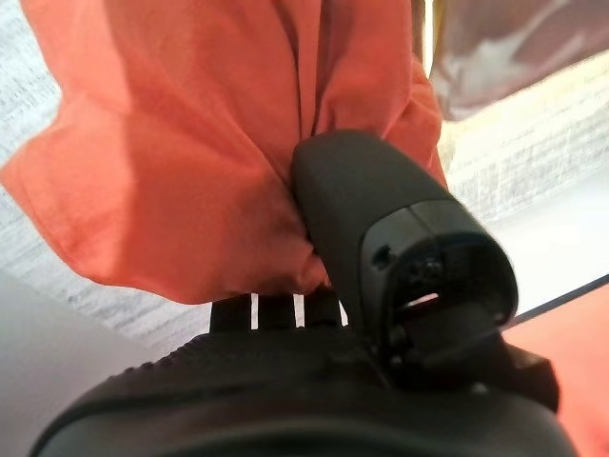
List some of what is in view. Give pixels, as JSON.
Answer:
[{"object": "red cloth", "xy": [191, 143]}]

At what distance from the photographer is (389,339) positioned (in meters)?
0.053

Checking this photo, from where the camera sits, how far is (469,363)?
46mm

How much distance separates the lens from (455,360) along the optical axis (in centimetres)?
4.7
